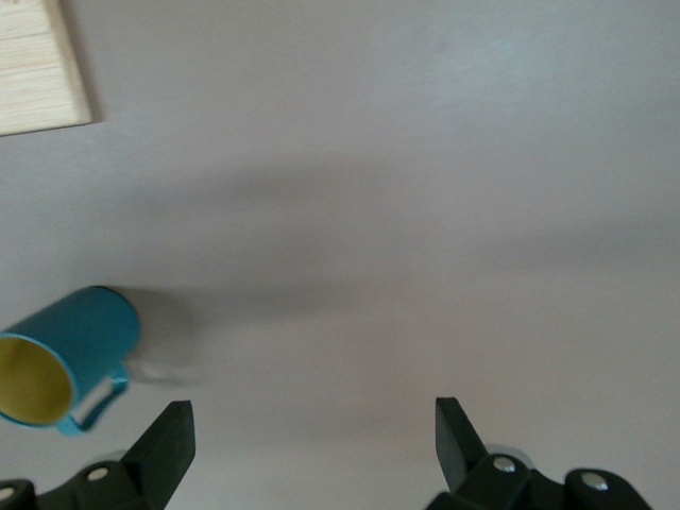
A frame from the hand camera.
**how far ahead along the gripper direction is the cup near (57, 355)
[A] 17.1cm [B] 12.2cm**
B

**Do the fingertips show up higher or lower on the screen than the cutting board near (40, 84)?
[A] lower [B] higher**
A

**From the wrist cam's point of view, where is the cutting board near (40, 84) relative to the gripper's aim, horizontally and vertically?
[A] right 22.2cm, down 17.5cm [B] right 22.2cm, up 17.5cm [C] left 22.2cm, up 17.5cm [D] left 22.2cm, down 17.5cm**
C

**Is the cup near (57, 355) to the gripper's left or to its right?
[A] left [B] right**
A

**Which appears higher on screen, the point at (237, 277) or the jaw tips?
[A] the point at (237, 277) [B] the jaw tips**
A

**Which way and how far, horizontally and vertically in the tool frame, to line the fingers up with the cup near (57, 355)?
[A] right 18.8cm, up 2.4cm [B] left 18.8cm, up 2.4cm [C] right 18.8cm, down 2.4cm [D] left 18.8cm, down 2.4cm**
D

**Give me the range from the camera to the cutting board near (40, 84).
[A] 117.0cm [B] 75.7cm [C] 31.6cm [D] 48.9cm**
C

